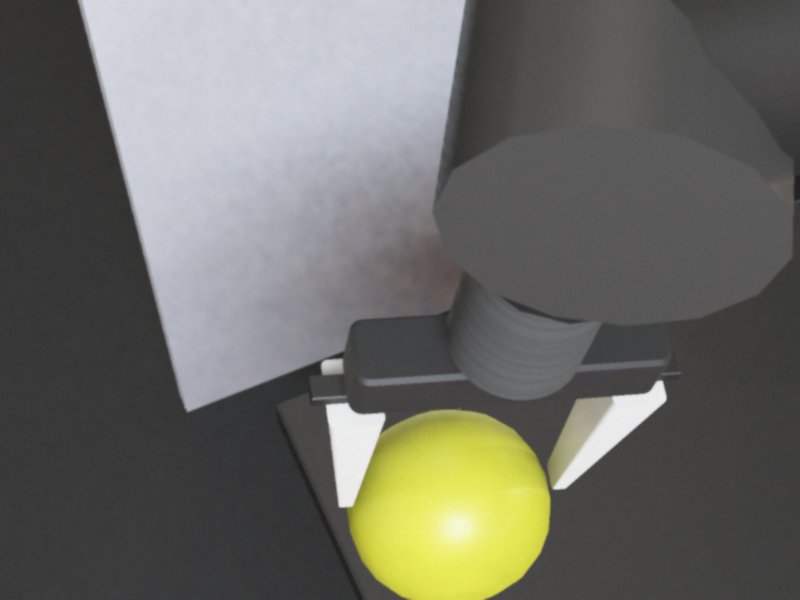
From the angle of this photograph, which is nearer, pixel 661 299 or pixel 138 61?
pixel 661 299

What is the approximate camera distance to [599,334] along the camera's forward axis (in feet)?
1.767

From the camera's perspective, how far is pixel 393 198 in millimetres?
1451

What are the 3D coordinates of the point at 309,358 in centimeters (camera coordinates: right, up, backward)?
(-9.4, -6.1, -163.8)

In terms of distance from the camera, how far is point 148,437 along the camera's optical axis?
5.267 ft

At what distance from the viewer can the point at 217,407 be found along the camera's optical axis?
5.325ft

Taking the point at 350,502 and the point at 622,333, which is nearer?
the point at 622,333

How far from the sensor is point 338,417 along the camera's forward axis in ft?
1.789

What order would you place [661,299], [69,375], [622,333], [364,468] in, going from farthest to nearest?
[69,375], [364,468], [622,333], [661,299]

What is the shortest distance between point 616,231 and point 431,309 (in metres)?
1.282

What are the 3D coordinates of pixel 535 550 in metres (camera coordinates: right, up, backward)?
(0.055, -0.101, -0.635)

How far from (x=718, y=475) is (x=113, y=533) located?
0.790 meters

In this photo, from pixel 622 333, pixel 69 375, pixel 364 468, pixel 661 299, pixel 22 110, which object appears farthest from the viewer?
pixel 22 110

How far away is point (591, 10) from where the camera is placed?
14.38 inches

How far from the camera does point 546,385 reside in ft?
1.680

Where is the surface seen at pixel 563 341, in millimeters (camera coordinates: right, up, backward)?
(50, -13, -484)

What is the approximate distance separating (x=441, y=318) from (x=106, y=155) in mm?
1307

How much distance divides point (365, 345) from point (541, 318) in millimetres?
77

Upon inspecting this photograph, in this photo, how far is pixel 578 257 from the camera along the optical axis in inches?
15.53

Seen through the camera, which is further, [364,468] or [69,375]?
[69,375]

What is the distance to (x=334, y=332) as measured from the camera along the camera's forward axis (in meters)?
1.614

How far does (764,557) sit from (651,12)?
602mm
